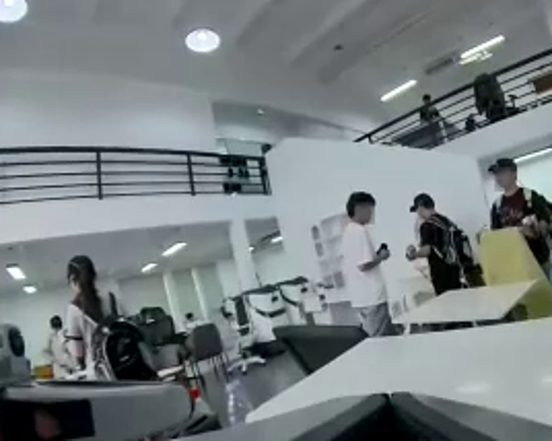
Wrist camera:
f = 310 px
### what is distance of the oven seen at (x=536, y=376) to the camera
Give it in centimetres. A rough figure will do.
I'd say 18 centimetres.

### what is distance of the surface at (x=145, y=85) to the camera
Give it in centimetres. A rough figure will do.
I'd say 522 centimetres.

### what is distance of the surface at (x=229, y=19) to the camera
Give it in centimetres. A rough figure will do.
I'd say 516 centimetres.

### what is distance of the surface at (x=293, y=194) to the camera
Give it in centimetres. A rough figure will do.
I'd say 543 centimetres.

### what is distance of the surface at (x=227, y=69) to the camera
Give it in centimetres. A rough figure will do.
I'd say 598 centimetres.

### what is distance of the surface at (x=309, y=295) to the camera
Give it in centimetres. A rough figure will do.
I'd say 481 centimetres.

